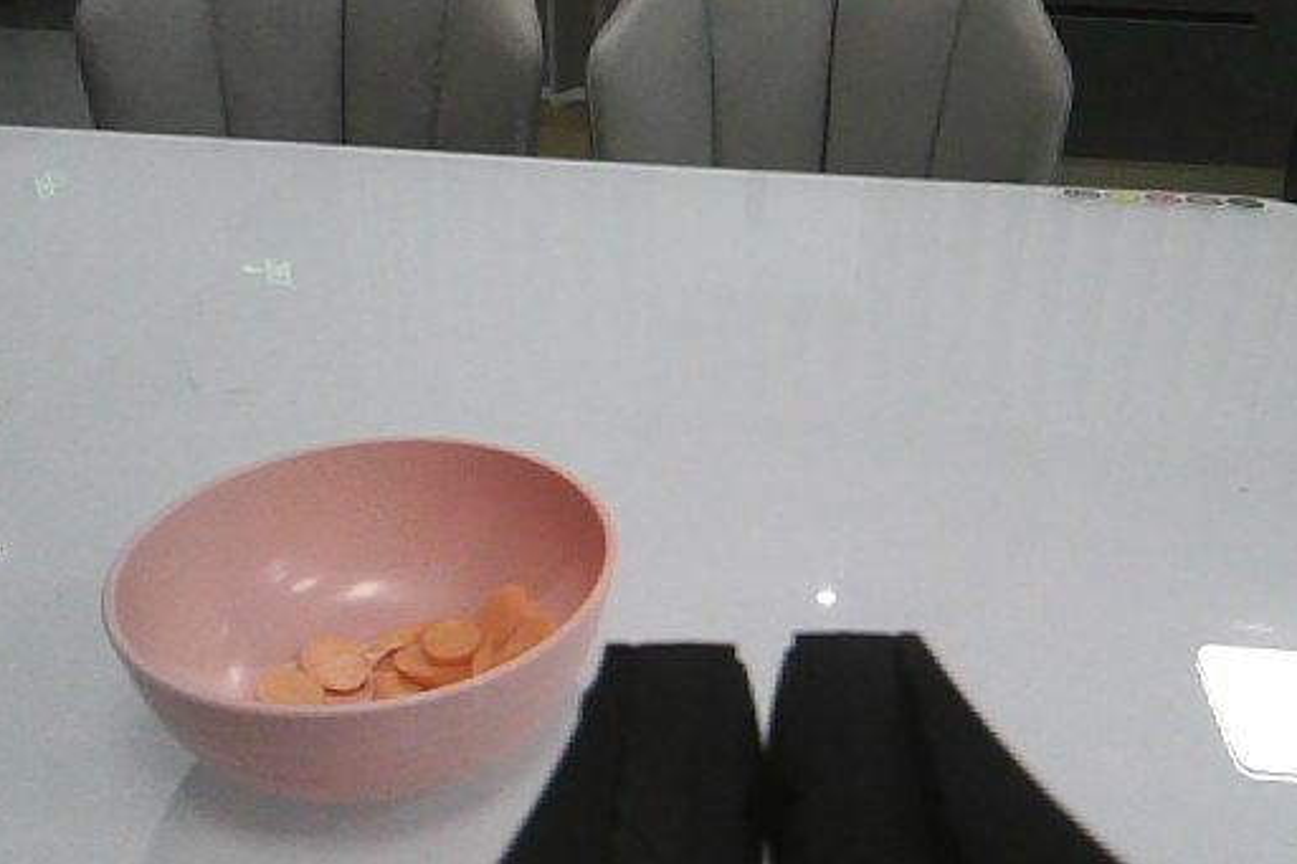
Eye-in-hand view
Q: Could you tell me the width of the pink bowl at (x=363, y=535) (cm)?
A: 12.2cm
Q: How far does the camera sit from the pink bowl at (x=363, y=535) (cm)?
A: 40.9cm
